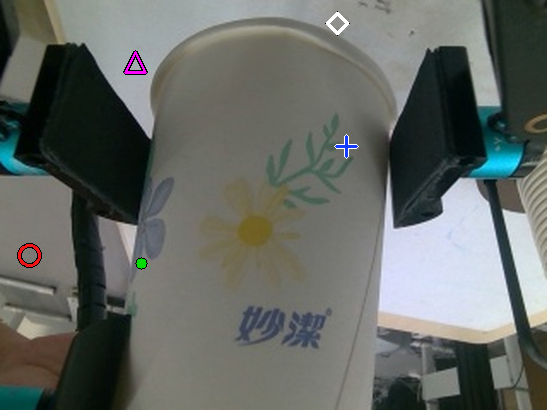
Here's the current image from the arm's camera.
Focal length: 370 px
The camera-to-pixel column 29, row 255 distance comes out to 2.219 meters.
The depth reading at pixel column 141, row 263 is 0.082 meters.
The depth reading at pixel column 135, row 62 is 0.226 meters.
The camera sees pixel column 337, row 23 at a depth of 0.185 meters.
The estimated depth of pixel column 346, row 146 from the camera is 0.085 meters.
